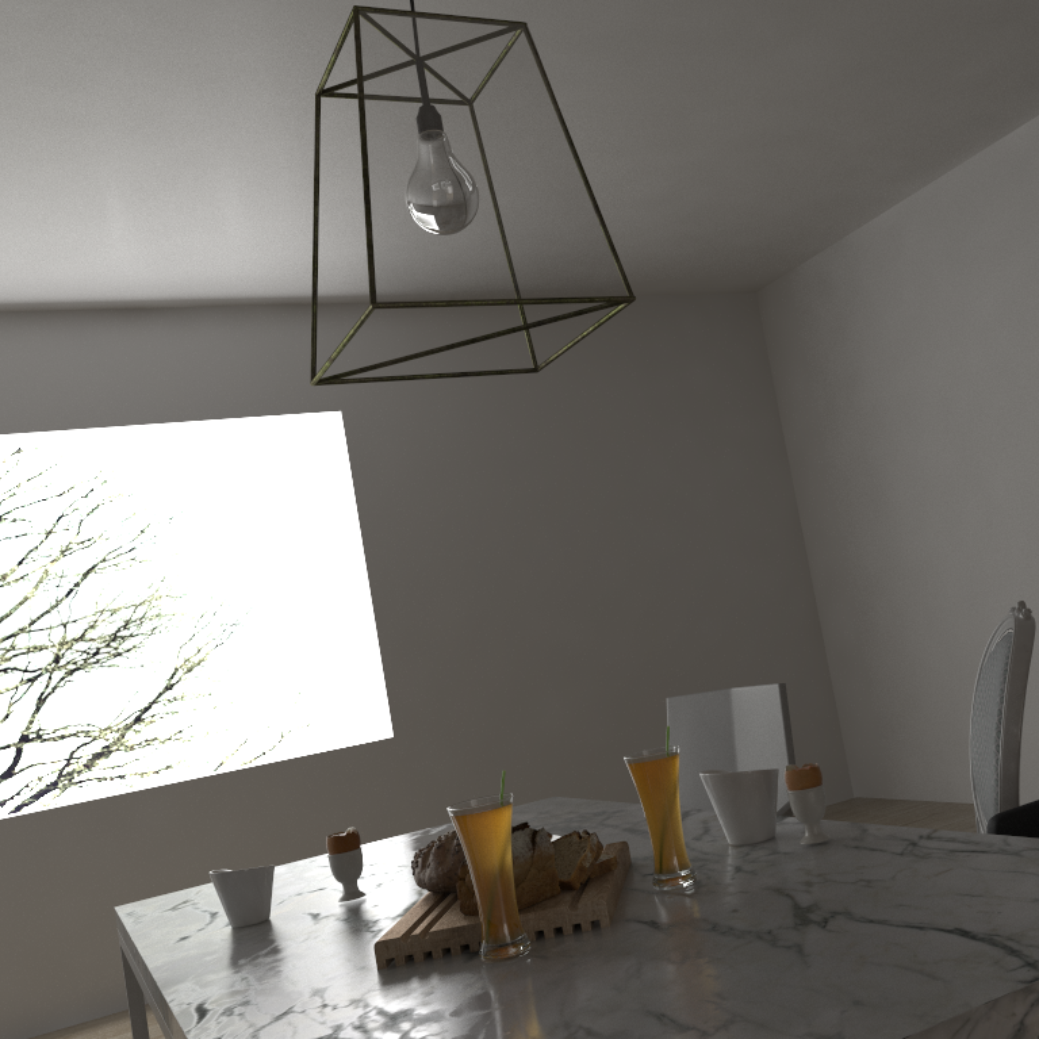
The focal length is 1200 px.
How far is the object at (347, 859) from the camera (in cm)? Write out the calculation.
Edge pixels: (342, 831), (352, 899)
True size ≈ 10.3 cm
Apparent size = √((352 − 342)² + (899 − 831)²) = 69 px
Depth = focal length × true size / apparent size = 1200 × 10.3 / 69 = 179.1 cm
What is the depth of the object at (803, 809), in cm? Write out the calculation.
Edge pixels: (801, 765), (815, 844)
True size ≈ 10.5 cm
Apparent size = √((815 − 801)² + (844 − 765)²) = 80 px
Depth = focal length × true size / apparent size = 1200 × 10.5 / 80 = 157.5 cm
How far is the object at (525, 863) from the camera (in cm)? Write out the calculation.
Edge pixels: (457, 882), (559, 882)
True size ≈ 11.8 cm
Apparent size = 559 − 457 = 102 px
Depth = focal length × true size / apparent size = 1200 × 11.8 / 102 = 138.8 cm
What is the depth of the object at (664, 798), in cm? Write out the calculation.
Edge pixels: (650, 751), (683, 888)
True size ≈ 17.3 cm
Apparent size = √((683 − 650)² + (888 − 751)²) = 141 px
Depth = focal length × true size / apparent size = 1200 × 17.3 / 141 = 147.2 cm
